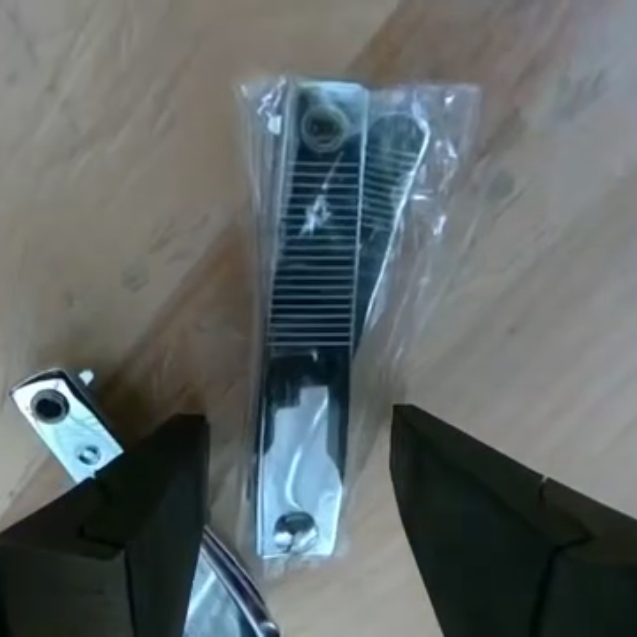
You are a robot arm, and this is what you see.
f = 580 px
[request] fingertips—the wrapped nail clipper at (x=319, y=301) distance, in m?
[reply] It's 0.032 meters.
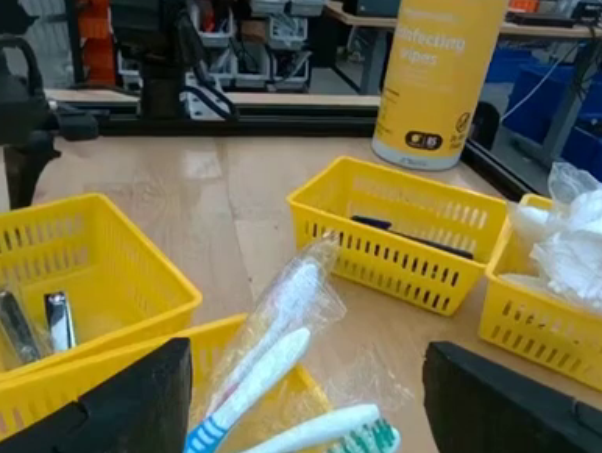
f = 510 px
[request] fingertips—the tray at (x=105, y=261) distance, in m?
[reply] It's 0.284 meters.
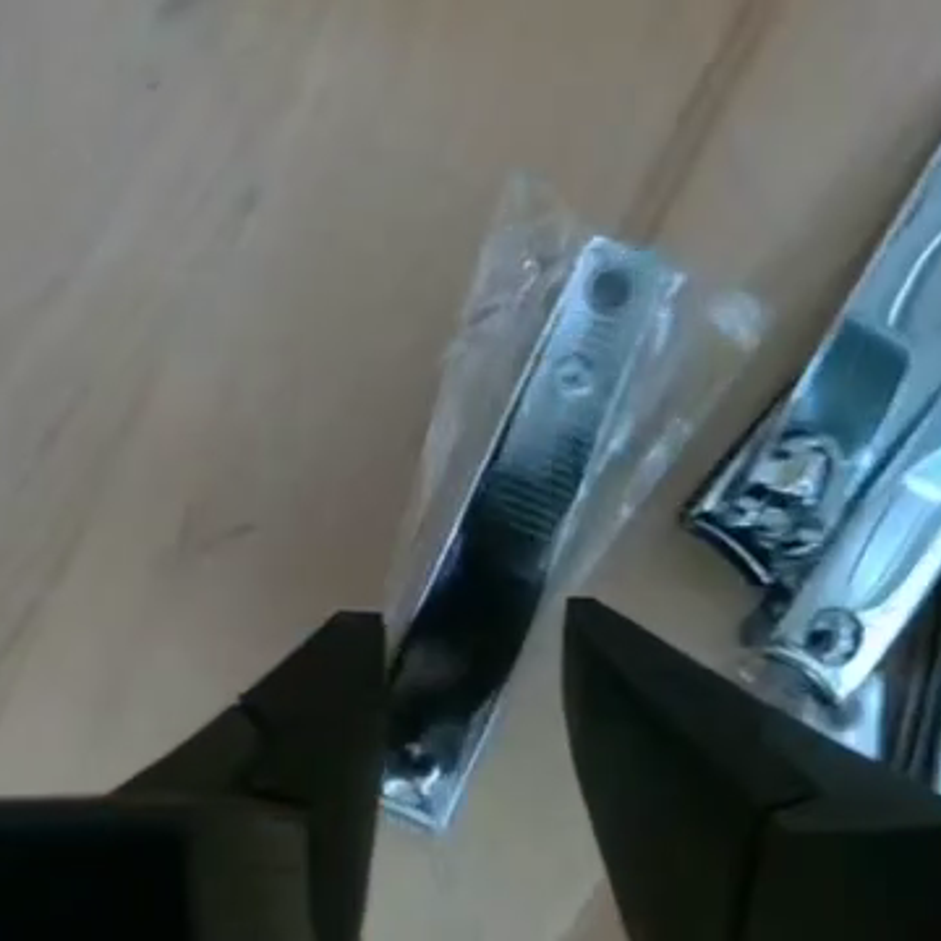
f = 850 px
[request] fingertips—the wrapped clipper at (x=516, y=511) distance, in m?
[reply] It's 0.016 meters.
